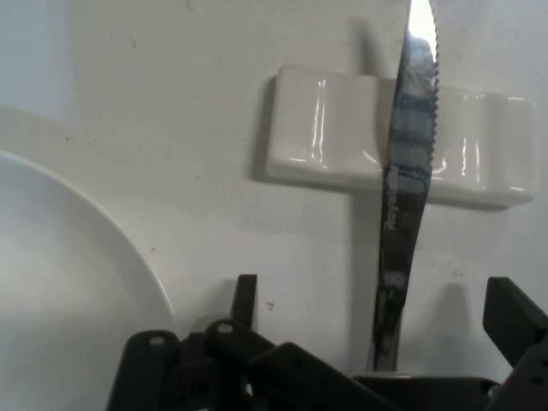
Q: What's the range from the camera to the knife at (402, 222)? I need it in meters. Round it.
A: 0.19 meters
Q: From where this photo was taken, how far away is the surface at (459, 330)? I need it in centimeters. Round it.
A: 20 centimeters
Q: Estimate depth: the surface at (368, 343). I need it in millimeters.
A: 195 millimeters
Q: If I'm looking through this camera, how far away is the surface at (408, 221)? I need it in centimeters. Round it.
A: 19 centimeters
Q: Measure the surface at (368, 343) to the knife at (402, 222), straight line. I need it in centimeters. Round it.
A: 5 centimeters
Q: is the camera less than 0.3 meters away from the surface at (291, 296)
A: Yep
